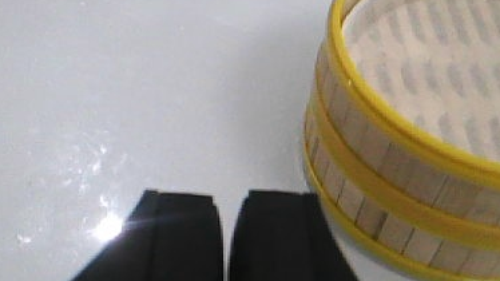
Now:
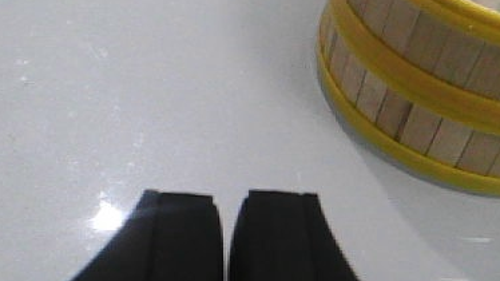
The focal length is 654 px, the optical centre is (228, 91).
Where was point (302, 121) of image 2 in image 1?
hidden
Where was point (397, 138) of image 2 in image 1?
[375, 238]
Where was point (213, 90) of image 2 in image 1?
[205, 186]
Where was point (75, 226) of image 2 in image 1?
out of view
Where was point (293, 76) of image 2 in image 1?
[280, 170]
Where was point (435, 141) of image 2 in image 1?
[409, 245]
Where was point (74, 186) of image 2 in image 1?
out of view
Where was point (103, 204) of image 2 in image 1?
out of view
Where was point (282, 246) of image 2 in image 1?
on the gripper
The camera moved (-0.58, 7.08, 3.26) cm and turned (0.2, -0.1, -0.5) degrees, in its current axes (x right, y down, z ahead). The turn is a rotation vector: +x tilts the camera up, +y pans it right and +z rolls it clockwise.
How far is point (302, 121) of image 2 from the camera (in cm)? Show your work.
Same point in image 1: hidden, so can't triangulate
Depth ≈ 42.5 cm
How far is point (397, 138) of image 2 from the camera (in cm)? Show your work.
Same point in image 1: (375, 238)
Lens distortion: small
With the camera's turn undone = (375, 238) rotated by (-0.2, 0.1, 0.5) degrees = (375, 242)
Parallax in y = 242 − 138 = 104 px
Pixels from centre = 242 − 91 = 151 px
Depth = (focal length × move down − pixels from centre × move ahead) / parallax = (654 × 7.08 − 151 × 3.26) / 104 = (4630.32 − 492.26) / 104 = 4138.06 / 104 = 39.8 cm
